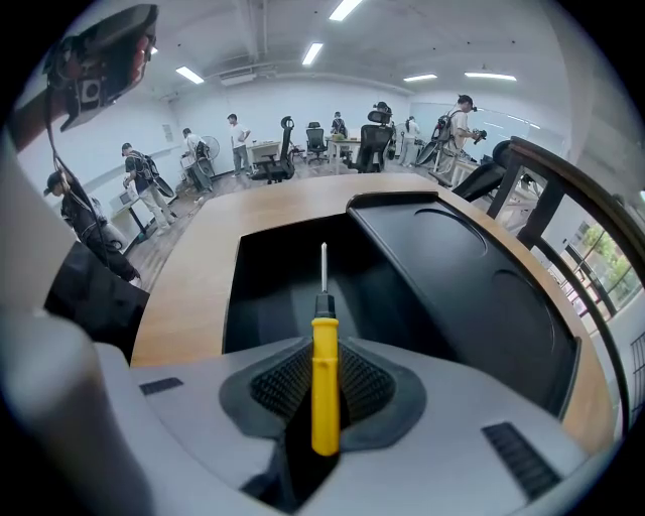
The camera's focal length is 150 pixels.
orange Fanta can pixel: not visible
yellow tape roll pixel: not found
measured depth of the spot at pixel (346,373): 3.3 inches
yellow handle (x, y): (326,347)
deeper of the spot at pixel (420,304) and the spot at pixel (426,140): the spot at pixel (426,140)
